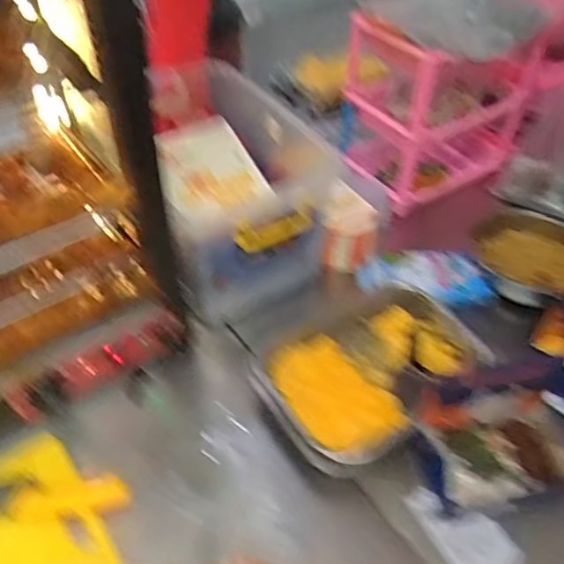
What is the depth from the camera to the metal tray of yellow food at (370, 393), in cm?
83.5
